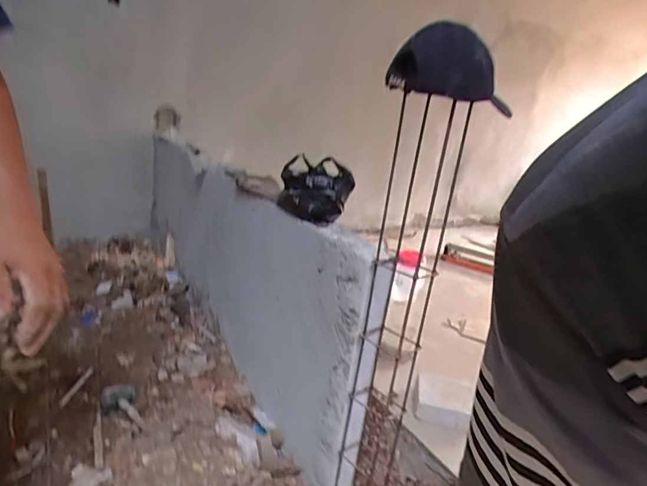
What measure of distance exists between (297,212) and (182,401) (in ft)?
2.315

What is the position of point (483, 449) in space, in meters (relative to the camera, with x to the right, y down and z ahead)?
(0.094, 0.121, 0.258)

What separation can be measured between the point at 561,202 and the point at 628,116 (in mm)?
40

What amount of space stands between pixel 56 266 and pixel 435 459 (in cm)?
129.3

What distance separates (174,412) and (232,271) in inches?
32.63

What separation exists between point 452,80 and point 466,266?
87.13 inches

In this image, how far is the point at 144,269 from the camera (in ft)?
7.882

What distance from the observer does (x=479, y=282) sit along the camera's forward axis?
2732 mm

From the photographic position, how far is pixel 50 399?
4.394 feet

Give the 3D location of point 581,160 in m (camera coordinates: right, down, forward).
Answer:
(0.103, -0.033, 0.176)

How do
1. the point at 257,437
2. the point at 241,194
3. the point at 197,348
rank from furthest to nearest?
the point at 197,348 > the point at 241,194 > the point at 257,437

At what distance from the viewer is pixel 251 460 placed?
119.3 cm

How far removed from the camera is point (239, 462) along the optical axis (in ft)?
3.880

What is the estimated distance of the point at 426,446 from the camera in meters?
1.406

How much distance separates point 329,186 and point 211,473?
2.629 ft

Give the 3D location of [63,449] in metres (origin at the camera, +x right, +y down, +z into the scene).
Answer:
(-0.700, 0.555, 1.185)

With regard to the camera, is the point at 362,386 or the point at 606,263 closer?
the point at 606,263

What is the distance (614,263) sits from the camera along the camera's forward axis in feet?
0.543

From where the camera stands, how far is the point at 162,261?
8.246 feet

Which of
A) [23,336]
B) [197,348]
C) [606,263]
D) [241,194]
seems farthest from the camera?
[197,348]

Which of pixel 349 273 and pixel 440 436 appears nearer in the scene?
pixel 349 273

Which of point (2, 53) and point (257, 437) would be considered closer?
point (257, 437)

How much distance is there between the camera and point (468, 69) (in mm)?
730
